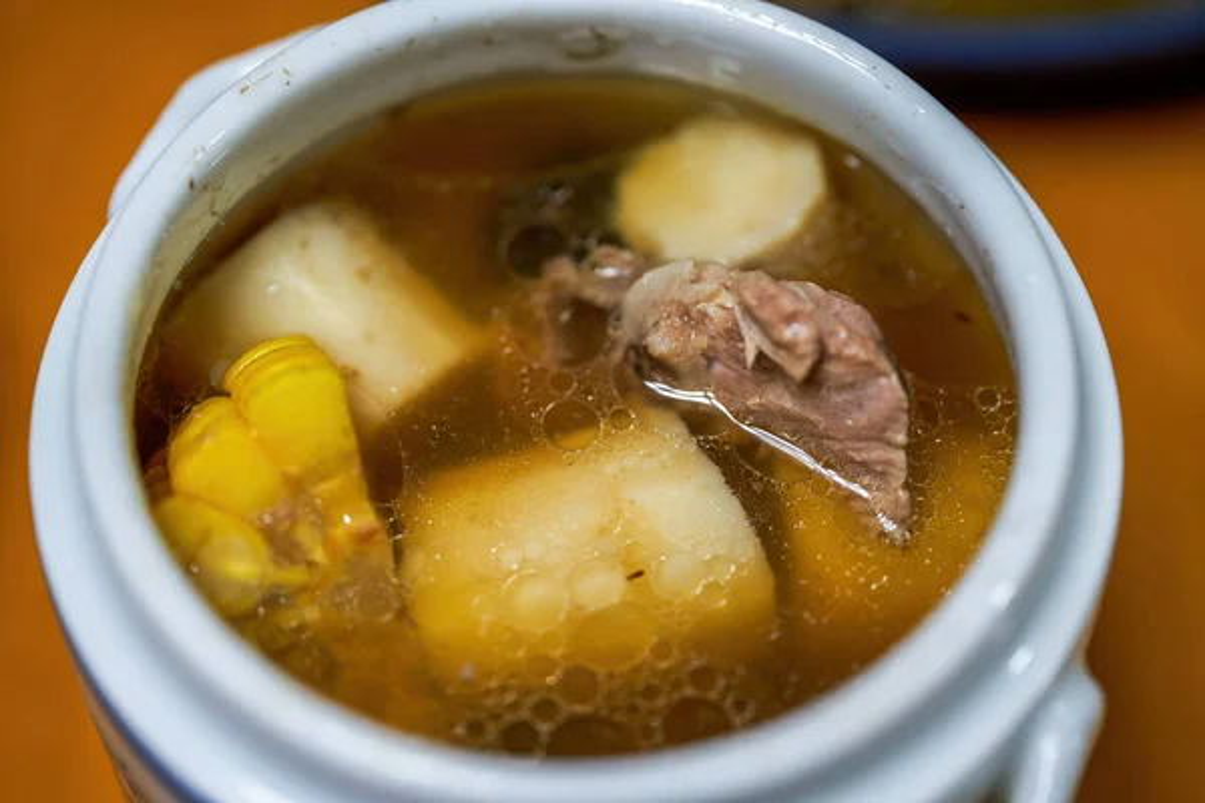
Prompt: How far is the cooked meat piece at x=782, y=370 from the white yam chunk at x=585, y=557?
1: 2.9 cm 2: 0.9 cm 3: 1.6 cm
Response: 1

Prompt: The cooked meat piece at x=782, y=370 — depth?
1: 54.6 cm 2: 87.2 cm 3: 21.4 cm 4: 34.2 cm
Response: 3

